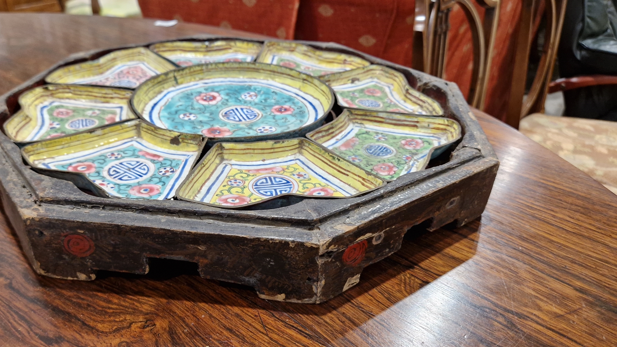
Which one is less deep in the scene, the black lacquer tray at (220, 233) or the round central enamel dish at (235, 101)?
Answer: black lacquer tray
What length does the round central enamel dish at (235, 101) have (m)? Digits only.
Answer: 0.180
